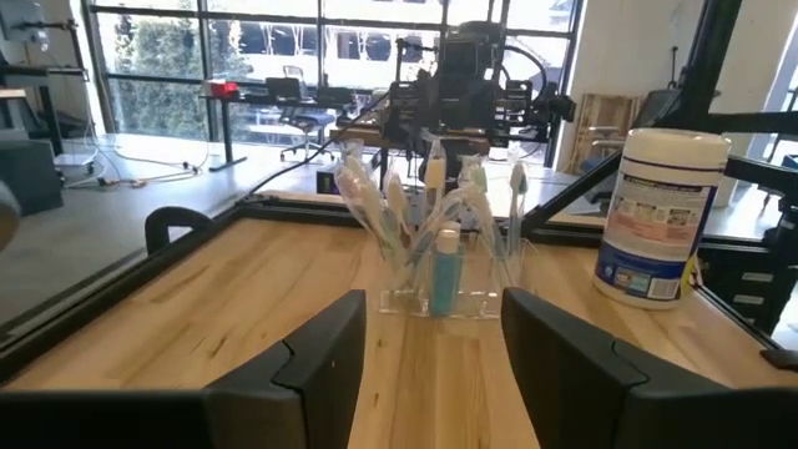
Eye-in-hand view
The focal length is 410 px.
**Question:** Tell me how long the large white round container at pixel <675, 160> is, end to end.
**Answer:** 8.4 inches.

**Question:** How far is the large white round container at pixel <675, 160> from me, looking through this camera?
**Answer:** Around 17.5 inches.

